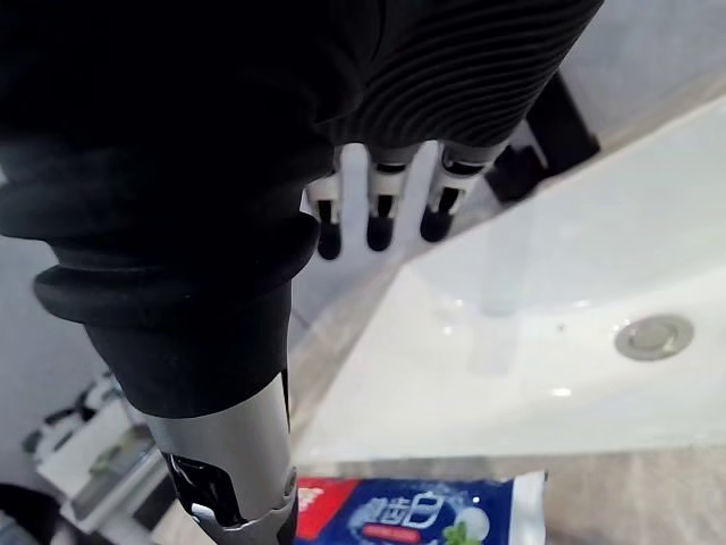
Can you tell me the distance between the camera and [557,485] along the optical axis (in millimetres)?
207

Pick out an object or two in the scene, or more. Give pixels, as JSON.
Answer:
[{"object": "toothpaste", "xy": [422, 512]}]

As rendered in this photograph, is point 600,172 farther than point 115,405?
No

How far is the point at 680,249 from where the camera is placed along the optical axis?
0.944 ft

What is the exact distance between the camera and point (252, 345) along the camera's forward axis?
0.065 m

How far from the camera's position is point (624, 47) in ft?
1.063

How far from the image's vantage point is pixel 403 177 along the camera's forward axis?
0.143 metres

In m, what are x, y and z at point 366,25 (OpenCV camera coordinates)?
(0.002, -0.037, 0.048)

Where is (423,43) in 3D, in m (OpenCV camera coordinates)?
(0.012, -0.043, 0.061)

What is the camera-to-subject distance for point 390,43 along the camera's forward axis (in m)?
0.060

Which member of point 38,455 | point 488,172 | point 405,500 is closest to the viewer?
point 405,500

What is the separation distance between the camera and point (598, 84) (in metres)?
0.348

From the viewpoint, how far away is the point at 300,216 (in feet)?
0.211

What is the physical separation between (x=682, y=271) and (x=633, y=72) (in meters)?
0.201

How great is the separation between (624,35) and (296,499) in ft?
1.514

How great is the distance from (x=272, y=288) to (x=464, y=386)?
1.096 feet

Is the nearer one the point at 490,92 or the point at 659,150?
the point at 490,92

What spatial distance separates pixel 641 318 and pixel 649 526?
21.0 cm
